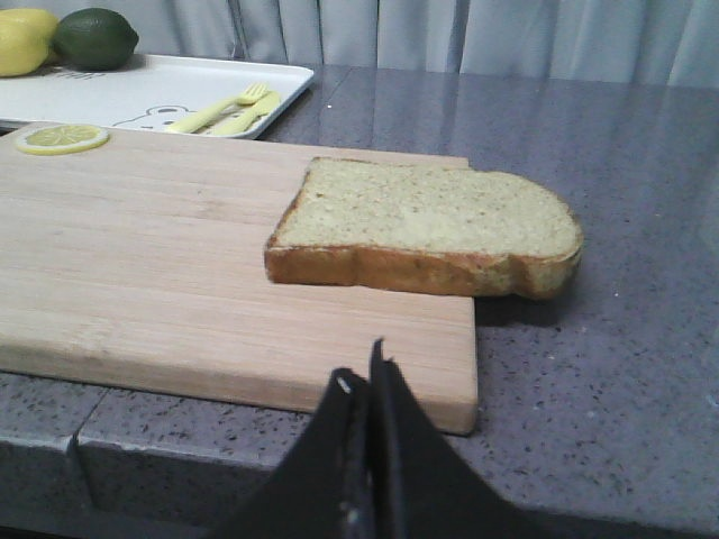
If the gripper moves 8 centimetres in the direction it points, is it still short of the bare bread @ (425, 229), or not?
yes
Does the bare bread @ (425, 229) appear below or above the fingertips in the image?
above
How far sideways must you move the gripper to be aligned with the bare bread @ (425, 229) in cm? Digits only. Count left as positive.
-2.8
